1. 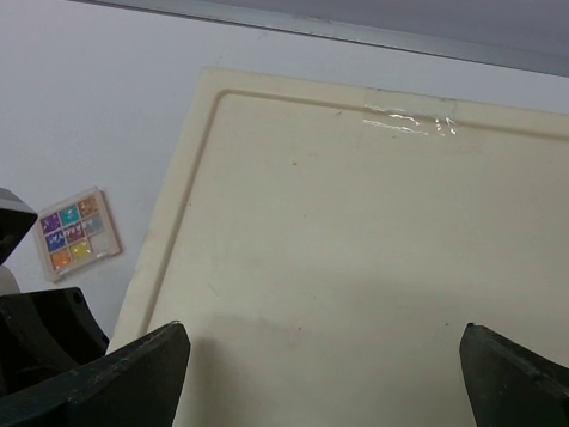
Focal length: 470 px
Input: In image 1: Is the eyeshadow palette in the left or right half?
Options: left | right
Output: left
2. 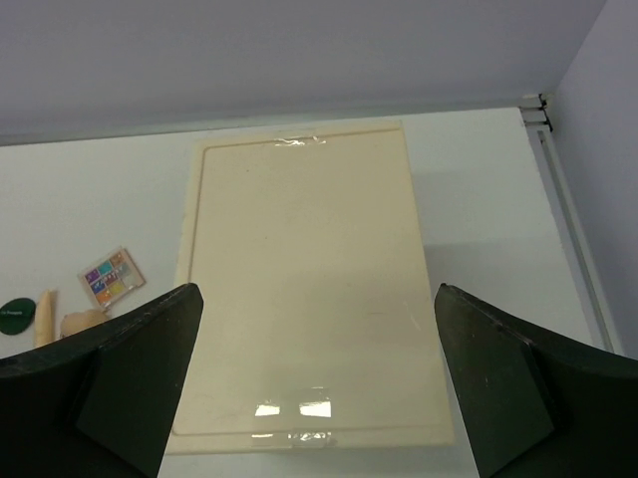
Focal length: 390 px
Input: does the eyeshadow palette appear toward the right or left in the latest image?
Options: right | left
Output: left
